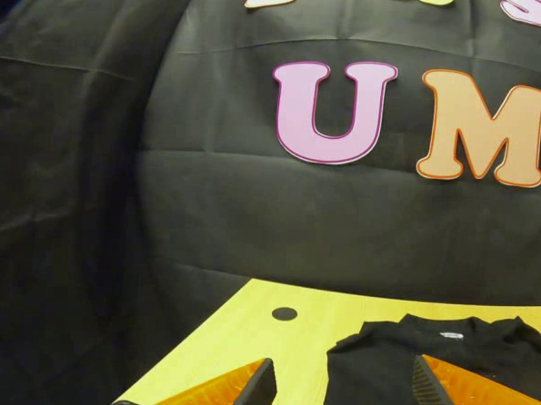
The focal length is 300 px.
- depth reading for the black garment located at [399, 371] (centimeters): 31.0
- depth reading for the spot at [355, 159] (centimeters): 64.8
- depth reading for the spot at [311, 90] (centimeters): 67.3
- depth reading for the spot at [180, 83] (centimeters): 79.5
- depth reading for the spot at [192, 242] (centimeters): 80.5
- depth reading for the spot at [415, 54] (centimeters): 55.9
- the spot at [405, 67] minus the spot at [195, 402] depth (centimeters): 48.9
